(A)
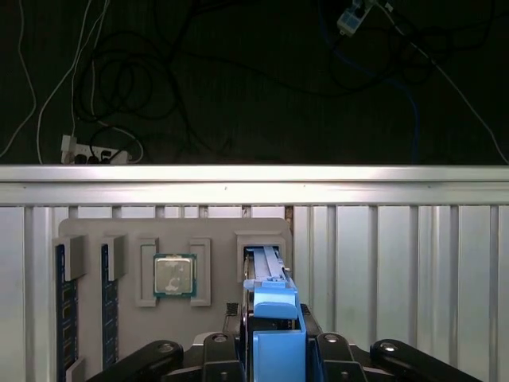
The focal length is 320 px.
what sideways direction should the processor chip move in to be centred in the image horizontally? right
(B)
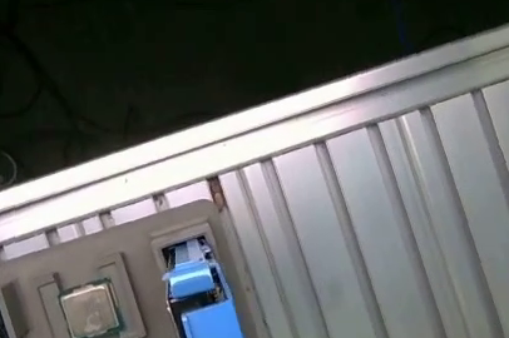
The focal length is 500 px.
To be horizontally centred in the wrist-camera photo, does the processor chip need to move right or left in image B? right
